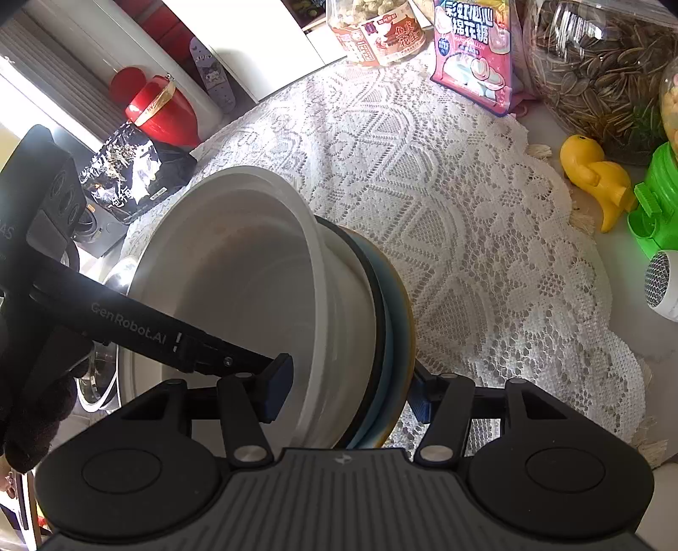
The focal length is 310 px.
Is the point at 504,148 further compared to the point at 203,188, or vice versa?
the point at 504,148

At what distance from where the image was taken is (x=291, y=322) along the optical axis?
153 mm

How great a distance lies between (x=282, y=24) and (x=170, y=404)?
1708mm

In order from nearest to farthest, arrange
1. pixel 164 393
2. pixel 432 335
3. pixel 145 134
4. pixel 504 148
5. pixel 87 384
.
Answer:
pixel 164 393
pixel 432 335
pixel 504 148
pixel 87 384
pixel 145 134

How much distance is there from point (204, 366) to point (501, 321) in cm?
16.3

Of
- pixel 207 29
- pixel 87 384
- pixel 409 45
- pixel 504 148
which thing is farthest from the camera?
pixel 207 29

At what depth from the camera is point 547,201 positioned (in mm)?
183

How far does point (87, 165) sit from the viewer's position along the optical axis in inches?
15.93

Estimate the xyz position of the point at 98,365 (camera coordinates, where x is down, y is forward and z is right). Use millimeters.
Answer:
(90, 271, -278)

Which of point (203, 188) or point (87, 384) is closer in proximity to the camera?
point (203, 188)

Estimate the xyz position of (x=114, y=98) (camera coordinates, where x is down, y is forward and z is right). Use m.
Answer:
(-0.946, 1.065, -1.157)

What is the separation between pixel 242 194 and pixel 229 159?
14.44 inches

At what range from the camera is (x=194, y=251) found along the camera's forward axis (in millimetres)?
148

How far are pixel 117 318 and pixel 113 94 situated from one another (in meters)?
1.731

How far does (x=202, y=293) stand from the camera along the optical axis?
15.9 centimetres

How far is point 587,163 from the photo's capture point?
158mm

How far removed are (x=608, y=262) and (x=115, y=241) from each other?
237.7 centimetres

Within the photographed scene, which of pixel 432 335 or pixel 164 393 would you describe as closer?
pixel 164 393

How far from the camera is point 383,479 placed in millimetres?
49

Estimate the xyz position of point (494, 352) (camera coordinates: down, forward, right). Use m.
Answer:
(0.039, 0.169, 0.089)

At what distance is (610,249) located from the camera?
0.503 ft

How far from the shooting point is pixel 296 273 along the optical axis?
0.501ft

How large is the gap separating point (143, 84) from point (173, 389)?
1.729 meters
